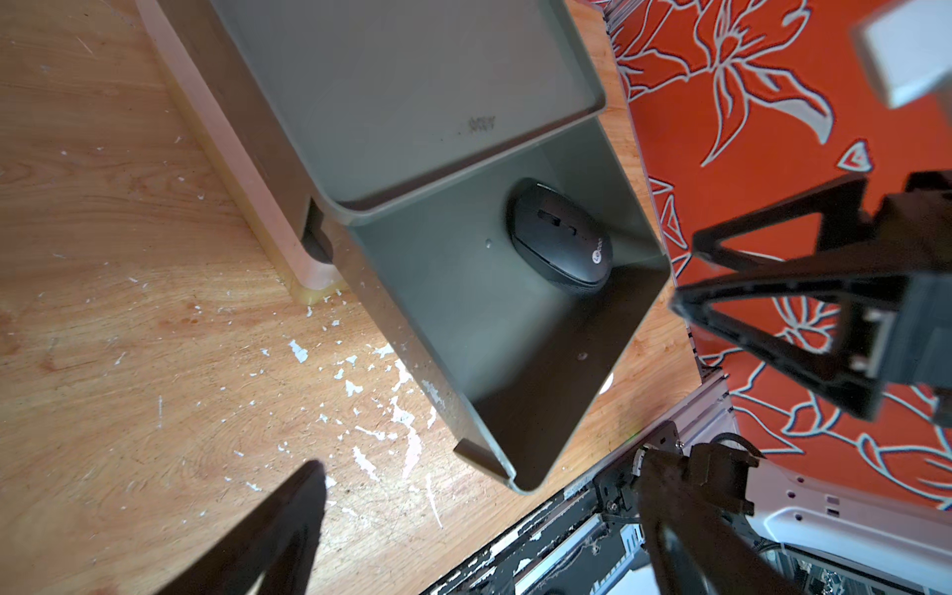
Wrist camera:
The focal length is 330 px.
Quick one: gripper-relative move to the black oval mouse, all three components?
2.3 inches right; 0.3 inches up; 6.6 inches forward
